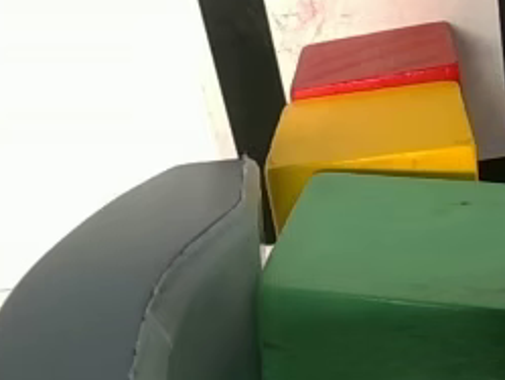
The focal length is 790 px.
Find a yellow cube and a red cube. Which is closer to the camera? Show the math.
Yellow cube: at (372, 139), depth ≈ 16.0 cm
Red cube: at (376, 59), depth ≈ 19.5 cm
Comparison: 16.0 < 19.5
Answer: yellow cube
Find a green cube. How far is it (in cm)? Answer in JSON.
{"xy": [404, 318], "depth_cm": 11.0}
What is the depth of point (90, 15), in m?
0.226
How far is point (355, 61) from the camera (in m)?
0.197
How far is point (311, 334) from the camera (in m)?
0.115
